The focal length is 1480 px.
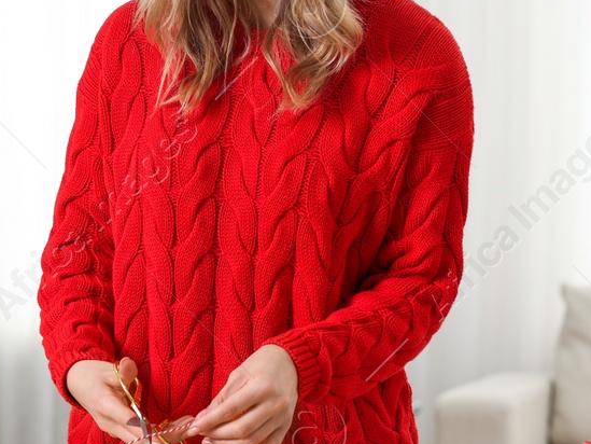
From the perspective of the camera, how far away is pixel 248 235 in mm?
1580

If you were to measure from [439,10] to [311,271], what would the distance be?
123 inches

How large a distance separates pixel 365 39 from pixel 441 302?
292 millimetres

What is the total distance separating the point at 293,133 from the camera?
158 cm

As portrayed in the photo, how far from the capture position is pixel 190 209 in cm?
159

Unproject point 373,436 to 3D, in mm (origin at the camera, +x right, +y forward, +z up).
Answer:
(81, 1604, -229)

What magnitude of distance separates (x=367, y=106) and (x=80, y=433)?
19.1 inches

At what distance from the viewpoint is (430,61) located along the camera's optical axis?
63.3 inches

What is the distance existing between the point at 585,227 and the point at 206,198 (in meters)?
3.12

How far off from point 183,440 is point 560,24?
10.8 ft

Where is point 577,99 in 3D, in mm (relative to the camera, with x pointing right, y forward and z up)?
(827, 4550, 363)

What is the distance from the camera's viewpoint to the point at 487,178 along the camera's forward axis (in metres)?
4.58

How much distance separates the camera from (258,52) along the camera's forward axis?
5.35 ft

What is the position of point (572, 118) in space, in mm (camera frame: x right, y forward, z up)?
(813, 4556, 309)

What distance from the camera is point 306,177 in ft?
5.14

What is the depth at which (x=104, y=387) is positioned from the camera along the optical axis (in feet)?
4.98

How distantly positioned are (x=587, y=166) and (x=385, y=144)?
306cm

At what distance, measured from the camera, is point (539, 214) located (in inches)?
180
